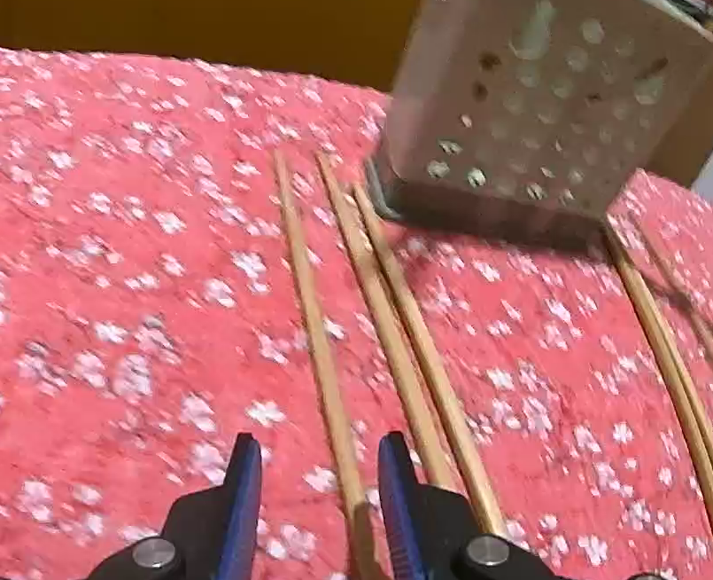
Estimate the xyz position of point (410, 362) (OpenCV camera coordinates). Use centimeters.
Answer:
(1.9, 2.5, 19.1)

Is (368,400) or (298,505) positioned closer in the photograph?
(298,505)

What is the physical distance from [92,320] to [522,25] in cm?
19.2

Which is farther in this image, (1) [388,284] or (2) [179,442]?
(1) [388,284]

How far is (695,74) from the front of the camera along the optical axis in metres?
0.205

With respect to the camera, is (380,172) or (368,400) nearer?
(368,400)

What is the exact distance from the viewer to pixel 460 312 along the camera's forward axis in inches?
8.83

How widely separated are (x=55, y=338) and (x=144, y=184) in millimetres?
92

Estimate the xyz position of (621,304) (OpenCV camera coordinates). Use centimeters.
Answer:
(14.2, 0.6, 26.7)

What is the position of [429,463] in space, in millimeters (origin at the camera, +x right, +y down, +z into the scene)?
(24, 55, 167)

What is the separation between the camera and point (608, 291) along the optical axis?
10.73 inches

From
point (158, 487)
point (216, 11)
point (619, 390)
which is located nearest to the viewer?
point (158, 487)

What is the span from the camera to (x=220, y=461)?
0.150 m

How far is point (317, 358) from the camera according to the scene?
18.4cm

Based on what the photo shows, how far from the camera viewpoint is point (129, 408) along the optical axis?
0.153 metres

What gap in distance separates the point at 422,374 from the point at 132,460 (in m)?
0.105

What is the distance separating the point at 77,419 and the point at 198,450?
38mm

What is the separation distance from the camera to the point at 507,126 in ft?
0.739

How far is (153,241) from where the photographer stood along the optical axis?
0.204 m

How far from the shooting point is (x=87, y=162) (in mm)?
228

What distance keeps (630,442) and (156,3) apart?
1.315 metres

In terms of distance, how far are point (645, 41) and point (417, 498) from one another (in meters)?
0.207

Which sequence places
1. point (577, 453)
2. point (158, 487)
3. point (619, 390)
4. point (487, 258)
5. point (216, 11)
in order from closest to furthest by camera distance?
point (158, 487) → point (577, 453) → point (619, 390) → point (487, 258) → point (216, 11)
